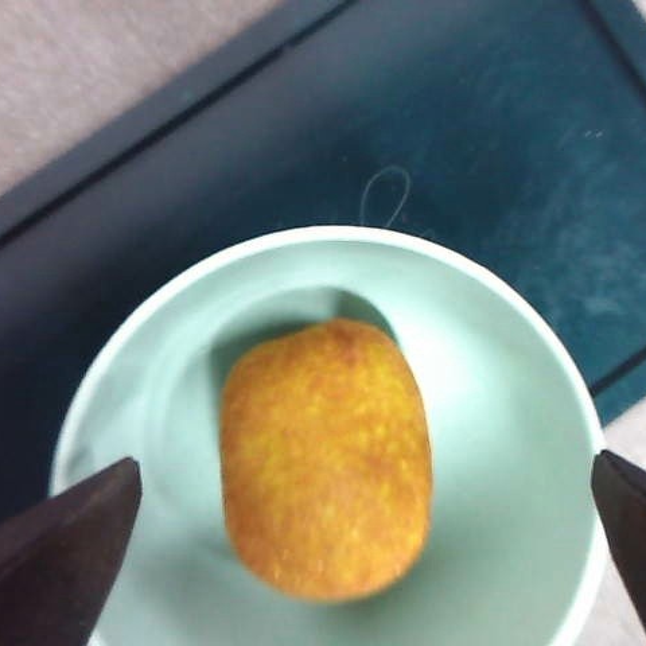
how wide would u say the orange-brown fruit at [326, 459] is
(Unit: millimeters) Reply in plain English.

The real-world width of the orange-brown fruit at [326, 459] is close to 54 mm.

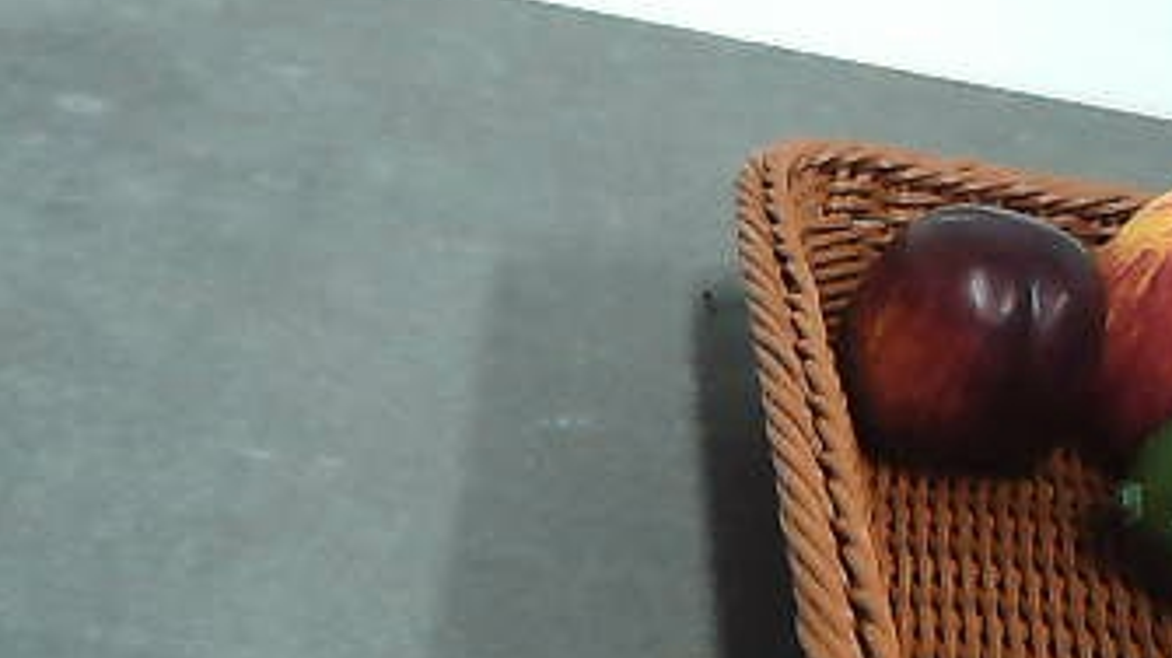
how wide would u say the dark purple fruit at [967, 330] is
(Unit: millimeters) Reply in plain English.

The real-world width of the dark purple fruit at [967, 330] is close to 61 mm.

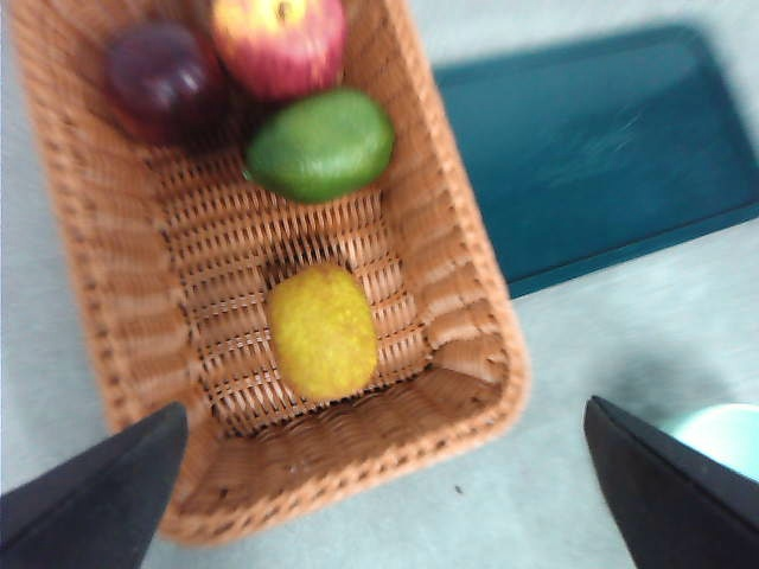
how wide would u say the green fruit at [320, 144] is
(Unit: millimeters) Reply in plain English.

The real-world width of the green fruit at [320, 144] is close to 54 mm.

